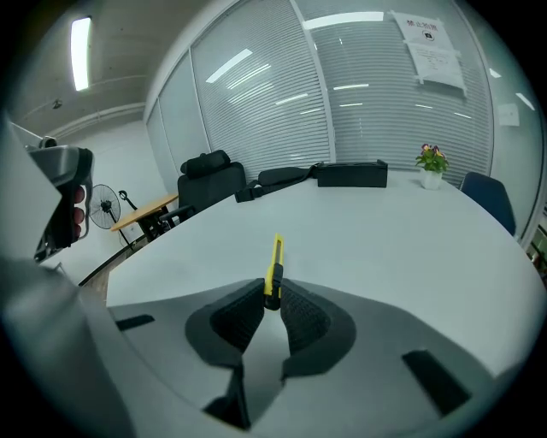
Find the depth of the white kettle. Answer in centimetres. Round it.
no white kettle visible
